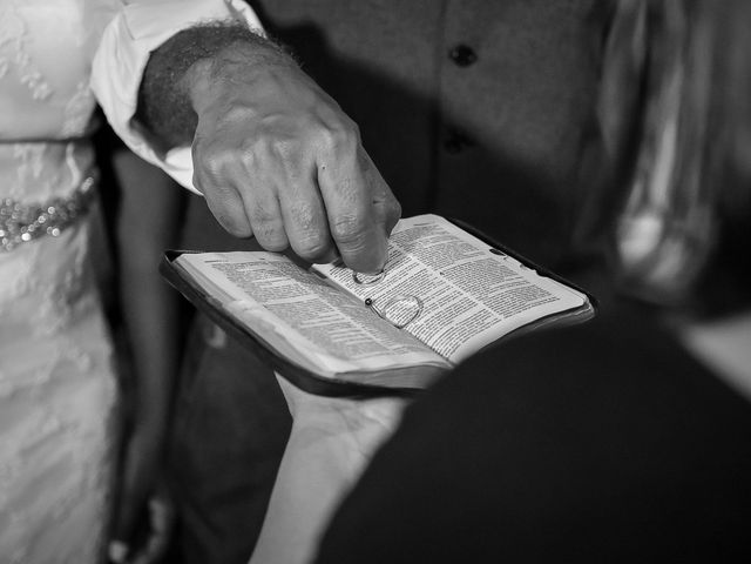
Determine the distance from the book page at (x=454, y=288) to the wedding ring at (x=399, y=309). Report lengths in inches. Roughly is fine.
approx. 1 inch

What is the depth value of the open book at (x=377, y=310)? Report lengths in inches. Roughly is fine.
approx. 23 inches

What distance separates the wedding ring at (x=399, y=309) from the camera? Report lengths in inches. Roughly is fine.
approx. 23 inches

